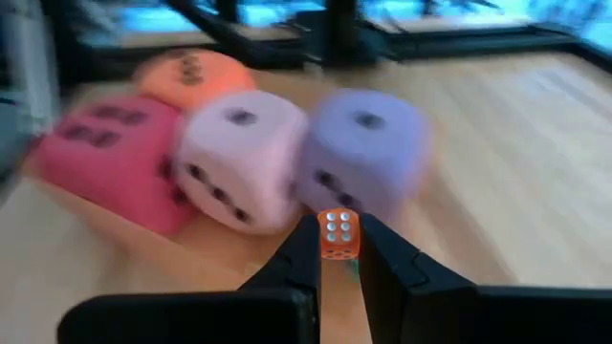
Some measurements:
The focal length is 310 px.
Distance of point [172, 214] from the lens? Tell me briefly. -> About 9.2 inches from the camera.
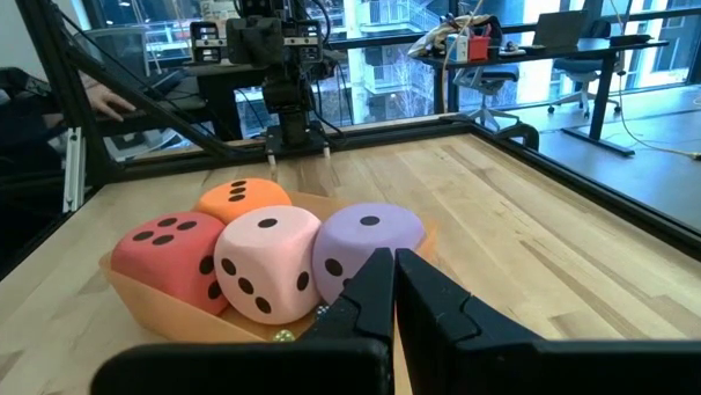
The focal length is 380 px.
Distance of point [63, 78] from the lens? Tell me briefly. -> About 24.2 inches from the camera.
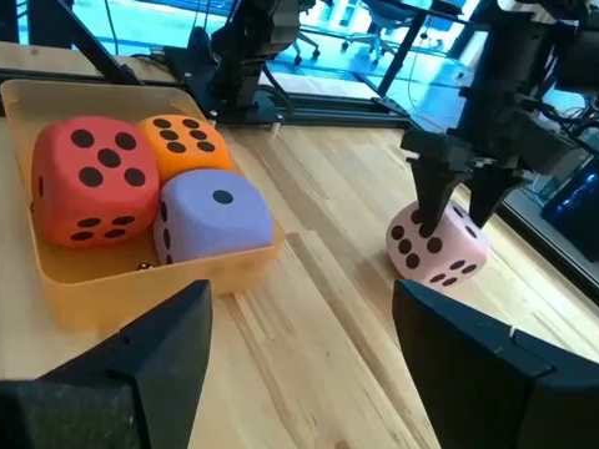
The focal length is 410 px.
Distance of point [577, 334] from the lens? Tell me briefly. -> About 19.9 inches from the camera.
